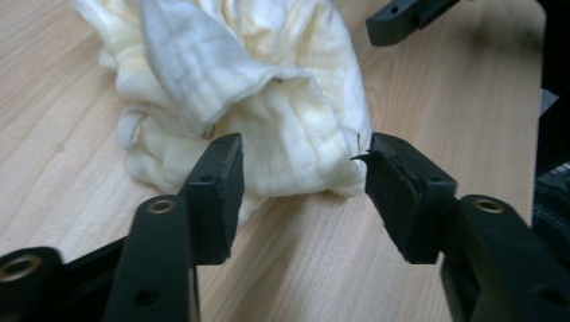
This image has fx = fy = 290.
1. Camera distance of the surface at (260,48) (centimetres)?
Somewhere near 11.7 centimetres.
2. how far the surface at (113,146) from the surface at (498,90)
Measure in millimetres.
About 256 millimetres.
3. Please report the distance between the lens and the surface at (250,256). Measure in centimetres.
13.0 centimetres or so.
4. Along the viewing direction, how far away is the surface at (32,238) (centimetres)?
Depth: 11.6 centimetres.
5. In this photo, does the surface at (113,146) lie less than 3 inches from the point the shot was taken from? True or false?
False
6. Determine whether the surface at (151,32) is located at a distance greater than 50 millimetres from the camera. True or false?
True
